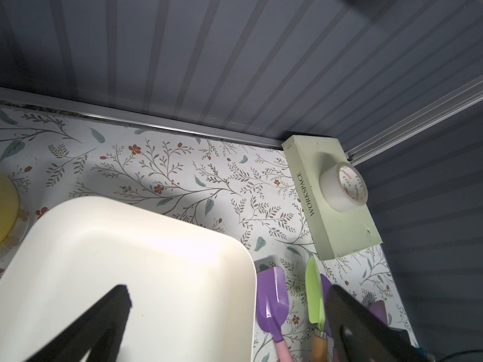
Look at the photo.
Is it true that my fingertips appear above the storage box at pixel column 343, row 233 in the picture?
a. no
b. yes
a
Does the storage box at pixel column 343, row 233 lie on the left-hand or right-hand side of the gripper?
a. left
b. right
b
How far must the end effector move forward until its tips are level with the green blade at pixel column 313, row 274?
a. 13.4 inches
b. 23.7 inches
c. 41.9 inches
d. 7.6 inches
d
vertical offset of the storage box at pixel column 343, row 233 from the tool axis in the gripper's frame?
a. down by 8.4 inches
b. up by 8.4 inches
a
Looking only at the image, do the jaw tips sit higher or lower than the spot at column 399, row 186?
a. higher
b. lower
b
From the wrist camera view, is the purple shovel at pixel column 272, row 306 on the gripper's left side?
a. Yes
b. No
b
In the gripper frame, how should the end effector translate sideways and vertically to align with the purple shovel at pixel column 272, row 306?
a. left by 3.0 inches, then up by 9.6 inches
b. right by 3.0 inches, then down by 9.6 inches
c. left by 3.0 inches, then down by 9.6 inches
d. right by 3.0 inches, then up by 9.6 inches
b
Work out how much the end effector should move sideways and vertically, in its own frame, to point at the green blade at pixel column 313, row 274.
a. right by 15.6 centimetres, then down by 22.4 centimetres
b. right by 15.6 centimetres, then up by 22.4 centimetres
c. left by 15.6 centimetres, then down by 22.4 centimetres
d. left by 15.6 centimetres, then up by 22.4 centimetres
a
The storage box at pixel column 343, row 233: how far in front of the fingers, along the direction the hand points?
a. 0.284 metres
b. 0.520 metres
a
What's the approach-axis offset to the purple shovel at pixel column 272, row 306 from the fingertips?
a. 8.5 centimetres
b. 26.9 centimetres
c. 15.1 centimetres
c
